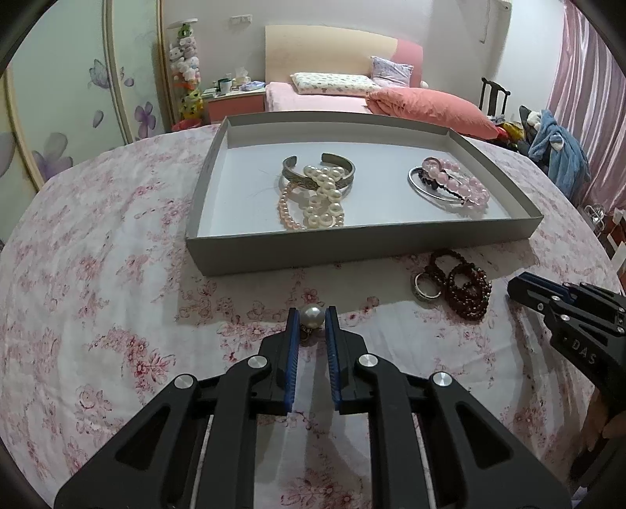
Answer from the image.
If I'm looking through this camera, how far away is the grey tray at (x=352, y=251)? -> 146 mm
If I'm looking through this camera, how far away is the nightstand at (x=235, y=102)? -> 1495 mm
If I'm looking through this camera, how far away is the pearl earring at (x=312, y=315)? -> 120 mm
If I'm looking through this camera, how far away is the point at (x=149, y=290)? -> 132 mm
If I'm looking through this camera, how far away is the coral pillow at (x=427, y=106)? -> 945 mm
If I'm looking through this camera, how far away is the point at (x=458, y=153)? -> 285 mm
